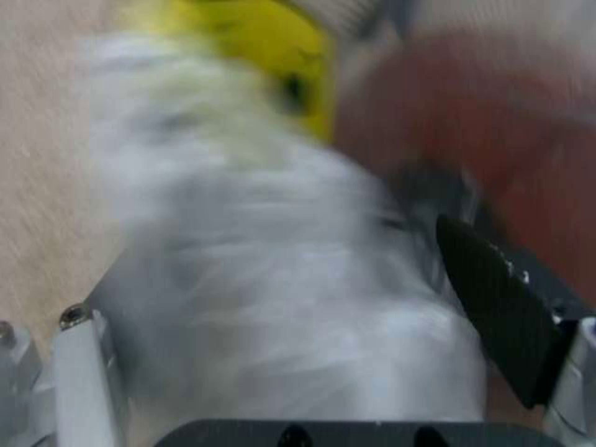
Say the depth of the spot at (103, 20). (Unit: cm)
37.4cm or so.

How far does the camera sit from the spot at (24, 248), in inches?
About 12.5in from the camera.

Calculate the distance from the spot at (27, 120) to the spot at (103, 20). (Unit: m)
Estimated: 0.125m.

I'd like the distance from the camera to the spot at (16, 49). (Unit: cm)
Approximately 37.1cm.

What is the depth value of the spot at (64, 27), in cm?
The spot at (64, 27) sits about 37.6cm away.

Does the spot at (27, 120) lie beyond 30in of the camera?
No

